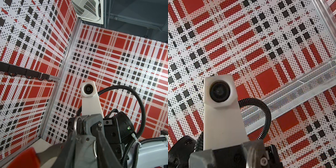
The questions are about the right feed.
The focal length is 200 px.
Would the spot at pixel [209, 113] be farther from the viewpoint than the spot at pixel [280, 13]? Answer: nope
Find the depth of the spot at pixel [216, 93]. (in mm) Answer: 213
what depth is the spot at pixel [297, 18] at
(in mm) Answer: 726
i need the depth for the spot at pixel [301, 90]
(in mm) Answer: 659
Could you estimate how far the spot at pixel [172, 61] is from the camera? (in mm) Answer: 727
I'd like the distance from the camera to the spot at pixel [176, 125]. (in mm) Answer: 727
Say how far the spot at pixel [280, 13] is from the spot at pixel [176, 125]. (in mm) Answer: 540
